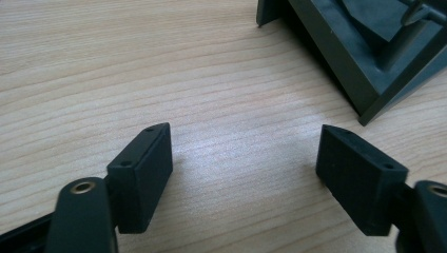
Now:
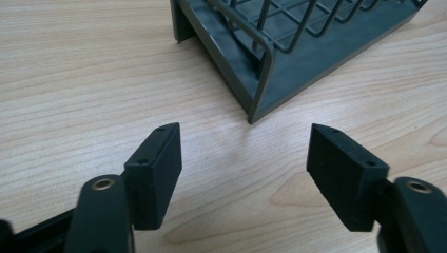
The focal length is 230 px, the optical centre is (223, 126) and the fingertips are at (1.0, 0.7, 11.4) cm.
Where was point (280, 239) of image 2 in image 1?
out of view
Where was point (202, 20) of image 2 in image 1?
out of view
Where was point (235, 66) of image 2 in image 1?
[350, 49]
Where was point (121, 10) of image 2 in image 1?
out of view
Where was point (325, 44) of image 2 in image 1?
out of view
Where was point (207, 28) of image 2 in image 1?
[314, 2]
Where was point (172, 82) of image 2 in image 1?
[258, 72]
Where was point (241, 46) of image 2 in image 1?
[355, 24]
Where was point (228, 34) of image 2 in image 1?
[336, 8]
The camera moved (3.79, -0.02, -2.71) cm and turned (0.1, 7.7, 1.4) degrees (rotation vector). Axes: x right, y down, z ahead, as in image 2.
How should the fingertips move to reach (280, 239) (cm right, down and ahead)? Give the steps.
Match in image 1: out of view, so can't triangulate
Depth by eye ≈ 12.1 cm
Right of the camera = (x − centre x) × depth ÷ focal length = (280 − 223) × 12.1 ÷ 230 = 3.0 cm
Down from the camera = (y − centre y) × depth ÷ focal length = (239 − 126) × 12.1 ÷ 230 = 5.9 cm
From the fingertips = (right, down, depth) − fingertips = (3.0, 5.9, 12.1) − (1.0, 0.7, 11.4) = (2.0, 5.2, 0.7) cm
Between the fingers? no
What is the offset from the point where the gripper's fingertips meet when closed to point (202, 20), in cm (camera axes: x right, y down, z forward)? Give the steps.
Match in image 1: out of view, so can't triangulate
Depth by eye ≈ 14.3 cm
Right of the camera = (x − centre x) × depth ÷ focal length = (202 − 223) × 14.3 ÷ 230 = -1.3 cm
Down from the camera = (y − centre y) × depth ÷ focal length = (20 − 126) × 14.3 ÷ 230 = -6.6 cm
From the fingertips = (right, down, depth) − fingertips = (-1.3, -6.6, 14.3) − (1.0, 0.7, 11.4) = (-2.3, -7.3, 2.9) cm
Between the fingers? no
